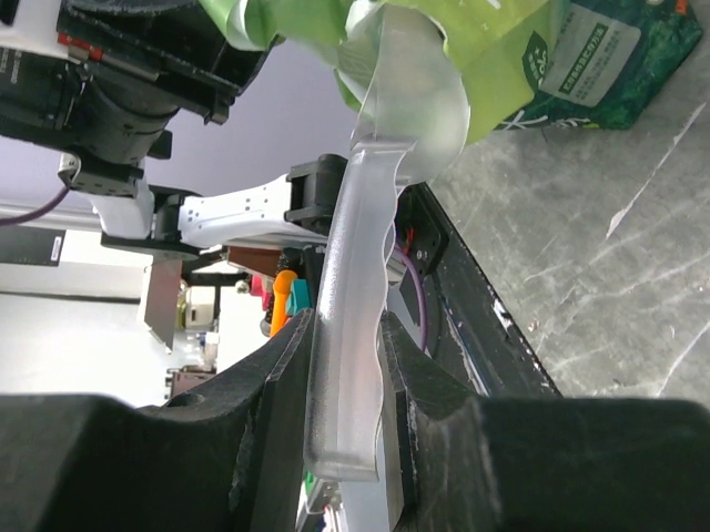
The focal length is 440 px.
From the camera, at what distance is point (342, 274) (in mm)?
147

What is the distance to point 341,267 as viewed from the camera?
148 mm

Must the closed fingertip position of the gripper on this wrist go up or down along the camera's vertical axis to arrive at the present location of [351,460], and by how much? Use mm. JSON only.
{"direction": "down", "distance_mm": 36}

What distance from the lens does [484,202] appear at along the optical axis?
16.25 inches

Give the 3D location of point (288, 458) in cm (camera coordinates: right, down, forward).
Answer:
(-1.6, 4.3, 9.5)

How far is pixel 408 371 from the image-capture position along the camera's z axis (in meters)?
0.089

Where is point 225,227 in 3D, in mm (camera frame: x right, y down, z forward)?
(-174, -46, 551)

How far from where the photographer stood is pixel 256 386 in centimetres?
8.1

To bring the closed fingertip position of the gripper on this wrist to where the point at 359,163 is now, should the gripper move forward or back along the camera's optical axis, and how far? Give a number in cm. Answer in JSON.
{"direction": "forward", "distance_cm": 2.4}

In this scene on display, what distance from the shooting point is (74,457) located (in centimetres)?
3.2

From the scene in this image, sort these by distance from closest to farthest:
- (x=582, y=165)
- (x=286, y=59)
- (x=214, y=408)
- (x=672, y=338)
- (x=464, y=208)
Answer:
(x=214, y=408)
(x=672, y=338)
(x=582, y=165)
(x=464, y=208)
(x=286, y=59)

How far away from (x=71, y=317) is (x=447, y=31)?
360.4 centimetres

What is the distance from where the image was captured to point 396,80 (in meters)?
0.176

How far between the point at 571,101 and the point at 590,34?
3.7cm

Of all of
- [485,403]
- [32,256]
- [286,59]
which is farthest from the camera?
[32,256]

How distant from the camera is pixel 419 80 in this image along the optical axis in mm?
176

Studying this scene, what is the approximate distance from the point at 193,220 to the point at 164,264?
0.474 metres

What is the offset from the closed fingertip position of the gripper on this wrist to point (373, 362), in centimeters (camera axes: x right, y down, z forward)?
(0.8, 1.2, -1.6)

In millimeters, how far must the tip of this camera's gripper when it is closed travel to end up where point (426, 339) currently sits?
326

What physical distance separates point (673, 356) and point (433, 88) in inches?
7.58

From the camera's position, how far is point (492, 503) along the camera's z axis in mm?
30

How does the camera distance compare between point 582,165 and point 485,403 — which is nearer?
point 485,403

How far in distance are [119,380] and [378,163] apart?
10.509 ft

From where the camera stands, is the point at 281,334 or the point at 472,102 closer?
the point at 281,334

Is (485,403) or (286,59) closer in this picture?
(485,403)

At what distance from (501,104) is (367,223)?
0.295 feet

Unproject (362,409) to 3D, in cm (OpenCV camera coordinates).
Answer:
(0.0, 4.2, 12.7)
